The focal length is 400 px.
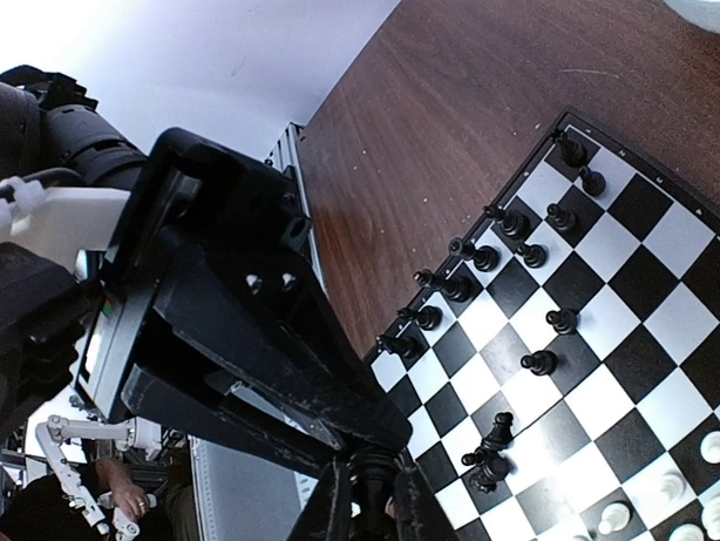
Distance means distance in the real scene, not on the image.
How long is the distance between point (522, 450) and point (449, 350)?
0.09 meters

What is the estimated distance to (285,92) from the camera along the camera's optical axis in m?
0.63

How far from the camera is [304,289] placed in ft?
0.45

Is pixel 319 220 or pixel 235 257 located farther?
pixel 319 220

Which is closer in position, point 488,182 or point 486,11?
point 488,182

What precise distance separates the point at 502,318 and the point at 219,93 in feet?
1.92

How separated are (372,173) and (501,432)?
1.036 ft

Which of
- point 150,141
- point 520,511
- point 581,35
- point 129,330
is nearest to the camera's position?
point 129,330

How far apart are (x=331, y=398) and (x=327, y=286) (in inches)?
14.43

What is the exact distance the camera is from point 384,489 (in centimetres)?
8.9

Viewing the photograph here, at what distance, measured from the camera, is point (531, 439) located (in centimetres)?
21.3

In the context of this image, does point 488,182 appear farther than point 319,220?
No

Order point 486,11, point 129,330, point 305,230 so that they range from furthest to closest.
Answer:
point 486,11
point 305,230
point 129,330

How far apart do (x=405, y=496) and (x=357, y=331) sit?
0.33 metres

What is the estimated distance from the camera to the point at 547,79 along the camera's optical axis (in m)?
0.28

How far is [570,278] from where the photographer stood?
0.22 meters

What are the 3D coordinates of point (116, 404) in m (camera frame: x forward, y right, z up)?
(0.103, -0.076, -0.042)

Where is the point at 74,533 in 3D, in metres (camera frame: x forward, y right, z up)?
(0.611, -0.657, -0.604)

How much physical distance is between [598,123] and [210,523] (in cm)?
82.3

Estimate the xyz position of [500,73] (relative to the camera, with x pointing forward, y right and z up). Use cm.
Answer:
(31.9, 12.8, 18.0)

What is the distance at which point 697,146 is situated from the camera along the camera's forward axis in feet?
0.57

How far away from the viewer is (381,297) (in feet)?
1.26

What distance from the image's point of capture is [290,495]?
42.4 centimetres
